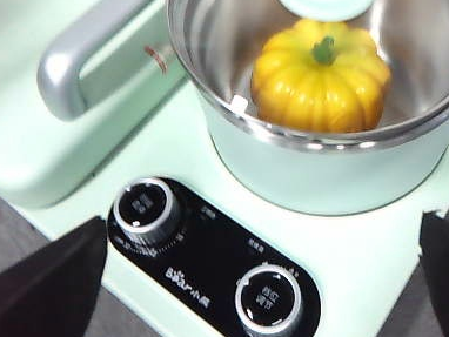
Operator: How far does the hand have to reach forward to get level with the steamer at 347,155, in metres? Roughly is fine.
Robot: Roughly 0.10 m.
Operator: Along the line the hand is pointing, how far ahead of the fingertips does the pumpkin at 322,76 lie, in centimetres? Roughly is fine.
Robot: 17 cm or so.
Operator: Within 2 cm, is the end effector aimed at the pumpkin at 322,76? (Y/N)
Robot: N
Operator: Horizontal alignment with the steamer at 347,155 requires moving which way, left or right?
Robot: right
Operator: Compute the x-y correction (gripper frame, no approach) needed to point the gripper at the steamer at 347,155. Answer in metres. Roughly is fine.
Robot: Move the gripper 0.04 m right and 0.03 m down.
